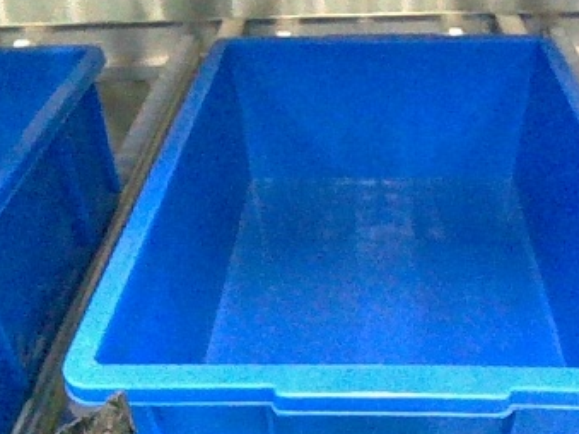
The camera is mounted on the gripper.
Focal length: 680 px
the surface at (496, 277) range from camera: 65.0 centimeters
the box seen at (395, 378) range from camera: 33.9 centimeters
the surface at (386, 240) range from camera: 71.4 centimeters
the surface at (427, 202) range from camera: 76.5 centimeters
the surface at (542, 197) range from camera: 64.6 centimeters
